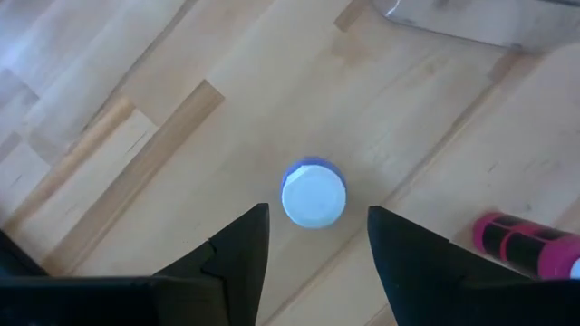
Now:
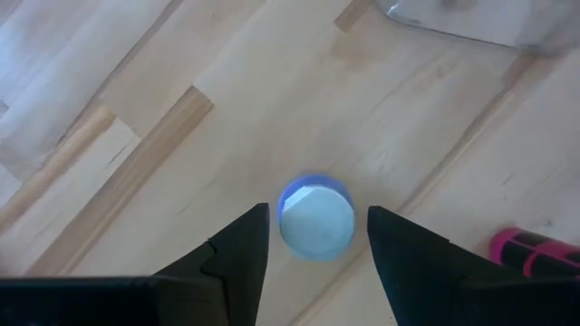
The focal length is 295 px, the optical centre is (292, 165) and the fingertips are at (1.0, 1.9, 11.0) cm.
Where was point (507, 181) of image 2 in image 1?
[492, 169]
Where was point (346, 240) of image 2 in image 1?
[341, 212]
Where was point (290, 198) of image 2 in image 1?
[290, 176]
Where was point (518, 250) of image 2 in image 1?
[496, 231]
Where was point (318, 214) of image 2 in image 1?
[315, 189]
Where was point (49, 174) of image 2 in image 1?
[75, 159]
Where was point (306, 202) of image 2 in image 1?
[305, 178]
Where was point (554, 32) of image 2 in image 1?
[535, 32]
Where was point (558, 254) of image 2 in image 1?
[530, 231]
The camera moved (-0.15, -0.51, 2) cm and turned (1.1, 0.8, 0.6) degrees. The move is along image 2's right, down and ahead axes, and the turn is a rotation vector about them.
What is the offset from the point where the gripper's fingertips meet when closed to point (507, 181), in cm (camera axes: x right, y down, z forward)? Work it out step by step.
Same point in image 1: (492, 169)
Lens distortion: small
With the camera's turn undone = (492, 169) rotated by (-1.1, -0.8, -0.6) degrees = (486, 173)
Disparity in x = 486 - 507 = -21 px
Pixels from centre = 486 - 292 = 194 px
Depth = (focal length * move right - pixels from centre * move ahead) / disparity = (295 * (-0.15) - 194 * 2) / (-21) = (-44.25 - 388) / (-21) = -432.25 / (-21) = 20.6 cm
Right of the camera: about 15.3 cm
Down from the camera: about 1.1 cm
Offset = (right, down, depth) - fingertips = (15.3, 1.1, 20.6) - (1.0, 1.9, 11.0) = (14.3, -0.8, 9.6) cm
Between the fingers? no
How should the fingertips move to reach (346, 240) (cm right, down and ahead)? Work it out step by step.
Same point in image 1: (341, 212)
Lens distortion: small
With the camera's turn undone = (341, 212) rotated by (-1.1, -0.8, -0.6) degrees = (337, 217)
Disparity in y = 217 - 240 = -23 px
Pixels from centre = 217 - 165 = 52 px
Depth = (focal length * move down - pixels from centre * move ahead) / disparity = (295 * (-0.51) - 52 * 2) / (-23) = (-150.45 - 104) / (-23) = -254.45 / (-23) = 11.1 cm
Right of the camera = (x - centre x) * depth / focal length = (346 - 292) * 11.1 / 295 = 2.0 cm
Down from the camera = (y - centre y) * depth / focal length = (240 - 165) * 11.1 / 295 = 2.8 cm
Offset = (right, down, depth) - fingertips = (2.0, 2.8, 11.1) - (1.0, 1.9, 11.0) = (1.0, 0.9, 0.1) cm
Between the fingers? yes
